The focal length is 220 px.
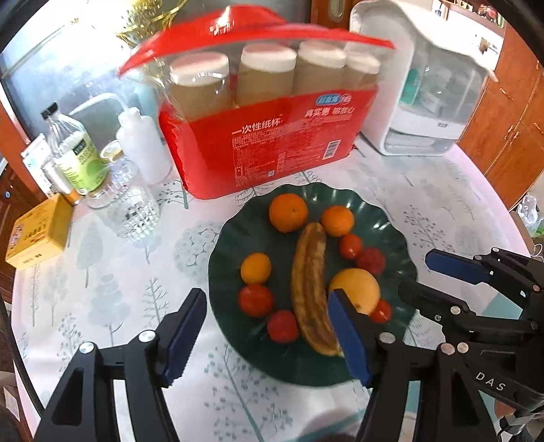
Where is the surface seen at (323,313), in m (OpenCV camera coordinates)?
(0.048, 0.084, 0.190)

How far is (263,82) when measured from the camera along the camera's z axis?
18.7cm

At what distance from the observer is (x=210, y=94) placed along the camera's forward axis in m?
0.17

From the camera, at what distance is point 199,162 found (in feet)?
0.77

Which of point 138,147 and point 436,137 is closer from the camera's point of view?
point 138,147

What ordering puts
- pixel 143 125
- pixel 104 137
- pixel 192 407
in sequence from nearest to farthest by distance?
pixel 192 407, pixel 143 125, pixel 104 137

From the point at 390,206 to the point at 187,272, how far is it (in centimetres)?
30.3

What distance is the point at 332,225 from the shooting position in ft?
0.83

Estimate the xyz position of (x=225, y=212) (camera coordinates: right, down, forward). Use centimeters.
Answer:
(-6.3, -1.2, 29.9)

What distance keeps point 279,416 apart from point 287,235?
0.21 m

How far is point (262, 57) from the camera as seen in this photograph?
0.559 feet

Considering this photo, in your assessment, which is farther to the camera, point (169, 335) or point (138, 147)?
point (138, 147)

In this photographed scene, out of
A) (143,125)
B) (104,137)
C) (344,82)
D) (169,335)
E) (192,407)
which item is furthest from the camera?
(104,137)

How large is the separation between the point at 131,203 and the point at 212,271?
138 mm

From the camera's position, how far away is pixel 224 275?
0.23 metres

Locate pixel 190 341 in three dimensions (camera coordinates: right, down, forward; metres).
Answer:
(-0.033, 0.048, 0.076)

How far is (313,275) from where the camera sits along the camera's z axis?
208 millimetres

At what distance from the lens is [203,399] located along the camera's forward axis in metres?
0.17

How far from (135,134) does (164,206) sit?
0.12 metres

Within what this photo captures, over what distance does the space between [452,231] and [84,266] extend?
594mm

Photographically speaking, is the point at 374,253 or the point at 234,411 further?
the point at 374,253

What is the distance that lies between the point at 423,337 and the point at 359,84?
0.33 meters

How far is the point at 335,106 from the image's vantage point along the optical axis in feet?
0.79
